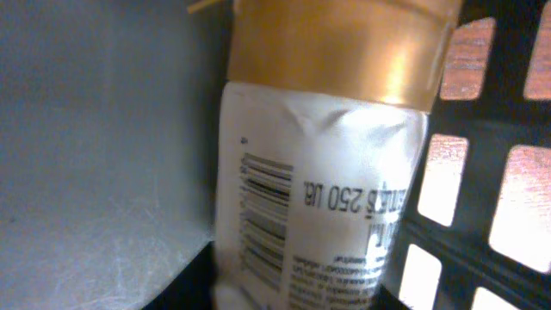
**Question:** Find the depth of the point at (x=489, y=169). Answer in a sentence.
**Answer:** The point at (x=489, y=169) appears at a camera distance of 0.152 meters.

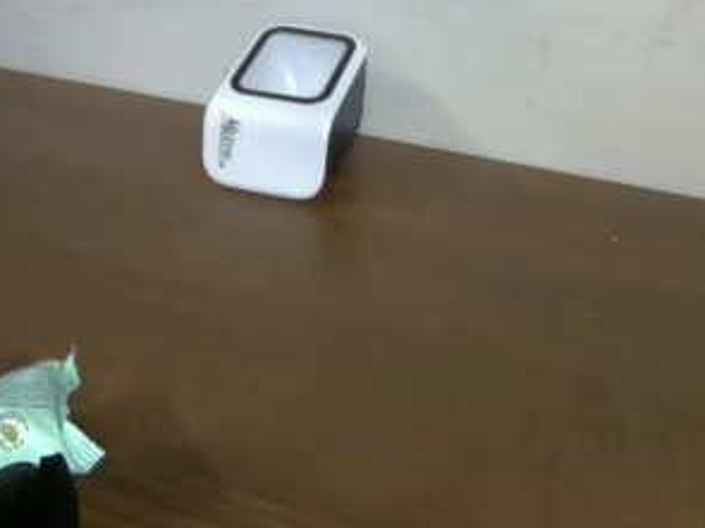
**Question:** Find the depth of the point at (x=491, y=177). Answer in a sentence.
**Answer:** The point at (x=491, y=177) appears at a camera distance of 0.602 meters.

